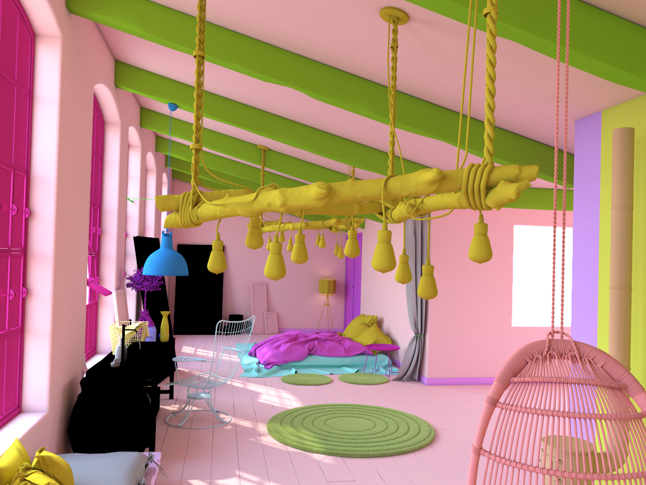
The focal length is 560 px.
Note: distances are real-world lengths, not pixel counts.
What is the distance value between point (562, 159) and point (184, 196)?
143 inches

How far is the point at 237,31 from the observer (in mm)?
4594

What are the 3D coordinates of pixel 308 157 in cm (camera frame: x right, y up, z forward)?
(-21, 138, 847)

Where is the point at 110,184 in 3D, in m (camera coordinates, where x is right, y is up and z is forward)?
(-2.60, 0.78, 6.84)

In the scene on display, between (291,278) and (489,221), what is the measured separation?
6.60 metres

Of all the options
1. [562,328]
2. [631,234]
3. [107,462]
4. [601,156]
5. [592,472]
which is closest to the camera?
[592,472]

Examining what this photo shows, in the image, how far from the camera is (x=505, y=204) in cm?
720

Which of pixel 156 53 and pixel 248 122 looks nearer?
pixel 156 53

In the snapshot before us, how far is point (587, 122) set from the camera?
4.26m

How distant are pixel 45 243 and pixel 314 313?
10.6m

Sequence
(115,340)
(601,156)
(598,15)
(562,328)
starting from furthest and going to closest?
(115,340)
(601,156)
(598,15)
(562,328)

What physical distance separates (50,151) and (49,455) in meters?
2.29

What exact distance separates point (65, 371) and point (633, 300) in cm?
440

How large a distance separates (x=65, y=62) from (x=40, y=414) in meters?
2.72

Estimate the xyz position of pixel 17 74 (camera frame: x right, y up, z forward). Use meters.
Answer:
(-2.19, 1.25, 4.01)

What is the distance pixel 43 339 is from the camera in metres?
4.27

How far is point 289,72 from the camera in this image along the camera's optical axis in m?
4.67

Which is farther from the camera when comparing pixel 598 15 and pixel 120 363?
pixel 120 363

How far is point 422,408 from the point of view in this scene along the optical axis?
7.38 metres

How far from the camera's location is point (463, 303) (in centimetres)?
888

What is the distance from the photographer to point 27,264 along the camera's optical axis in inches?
168

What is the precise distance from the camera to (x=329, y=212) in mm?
3348
